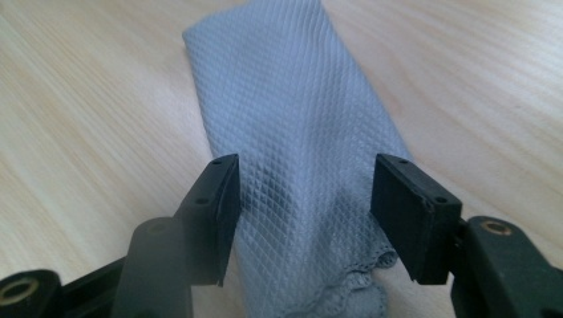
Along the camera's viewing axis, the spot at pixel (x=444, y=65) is 14 cm out.
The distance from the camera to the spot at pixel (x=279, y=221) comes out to 10 cm.
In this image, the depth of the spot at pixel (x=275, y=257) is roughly 9 cm.
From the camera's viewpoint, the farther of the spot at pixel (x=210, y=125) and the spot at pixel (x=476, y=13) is the spot at pixel (x=476, y=13).
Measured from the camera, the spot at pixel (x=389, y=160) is 8 cm away.
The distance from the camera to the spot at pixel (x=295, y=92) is 11 cm.
